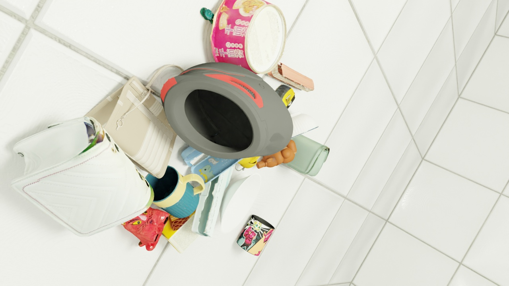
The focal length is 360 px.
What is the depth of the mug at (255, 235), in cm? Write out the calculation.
Edges: (264, 219), (245, 250)
Physical size ≈ 11.5 cm
Apparent size = sqrt((264 - 245)^2 + (250 - 219)^2) = 36 px
Depth = focal length * physical size / apparent size = 360 * 11.5 / 36 = 115.0 cm
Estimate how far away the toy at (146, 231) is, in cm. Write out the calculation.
Edges: (137, 237), (167, 212)
Physical size ≈ 8.6 cm
Apparent size = sqrt((167 - 137)^2 + (237 - 212)^2) = 39 px
Depth = focal length * physical size / apparent size = 360 * 8.6 / 39 = 79.4 cm
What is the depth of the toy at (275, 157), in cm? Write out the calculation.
Edges: (257, 168), (295, 145)
Physical size ≈ 12.8 cm
Apparent size = sqrt((295 - 257)^2 + (168 - 145)^2) = 44 px
Depth = focal length * physical size / apparent size = 360 * 12.8 / 44 = 104.7 cm
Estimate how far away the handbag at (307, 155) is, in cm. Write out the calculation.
Edges: (292, 138), (328, 155)
Physical size ≈ 12.1 cm
Apparent size = sqrt((328 - 292)^2 + (155 - 138)^2) = 40 px
Depth = focal length * physical size / apparent size = 360 * 12.1 / 40 = 108.9 cm
